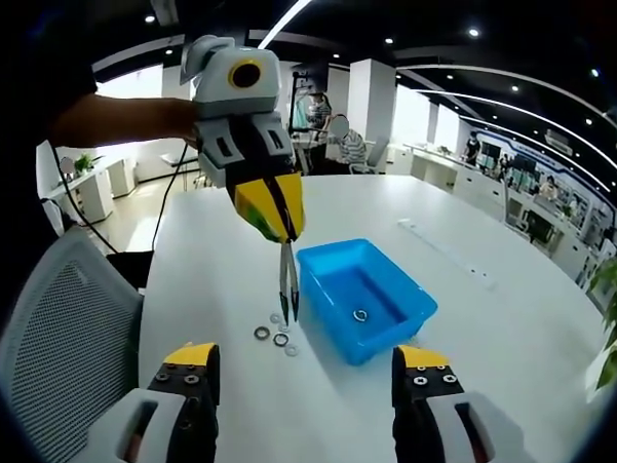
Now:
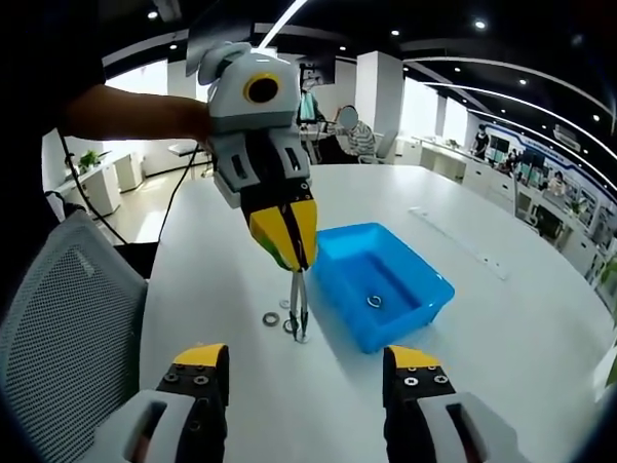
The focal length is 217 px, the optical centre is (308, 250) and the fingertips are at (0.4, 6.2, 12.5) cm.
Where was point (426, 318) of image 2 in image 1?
[410, 332]
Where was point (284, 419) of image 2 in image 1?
[275, 427]
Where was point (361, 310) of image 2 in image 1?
[348, 324]
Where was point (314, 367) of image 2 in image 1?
[303, 378]
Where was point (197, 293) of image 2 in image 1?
[190, 305]
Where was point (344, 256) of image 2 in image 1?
[331, 271]
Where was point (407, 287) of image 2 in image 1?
[392, 302]
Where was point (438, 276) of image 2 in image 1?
[421, 291]
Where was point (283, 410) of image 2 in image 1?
[274, 418]
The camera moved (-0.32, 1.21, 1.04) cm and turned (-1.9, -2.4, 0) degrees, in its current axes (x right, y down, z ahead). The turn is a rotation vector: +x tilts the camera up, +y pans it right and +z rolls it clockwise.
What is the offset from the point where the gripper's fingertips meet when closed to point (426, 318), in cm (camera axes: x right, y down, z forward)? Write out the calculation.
Match in image 1: (410, 332)
Lens distortion: too large to triangulate
Depth ≈ 20.3 cm
Right of the camera ≈ 12.9 cm
Down from the camera ≈ 7.4 cm
From the fingertips = (right, down, depth) - fingertips = (12.9, 7.4, 20.3) - (0.4, 6.2, 12.5) = (12.5, 1.2, 7.8) cm
If I closed now, would that point be between the fingertips? no
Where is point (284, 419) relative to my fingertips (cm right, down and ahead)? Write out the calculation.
Match in image 1: (275, 427)
Lens distortion: too large to triangulate
Depth ≈ 14.3 cm
Right of the camera ≈ -2.0 cm
Down from the camera ≈ 14.3 cm
From the fingertips = (right, down, depth) - fingertips = (-2.0, 14.3, 14.3) - (0.4, 6.2, 12.5) = (-2.4, 8.1, 1.8) cm
If I closed now, would that point be between the fingertips? no
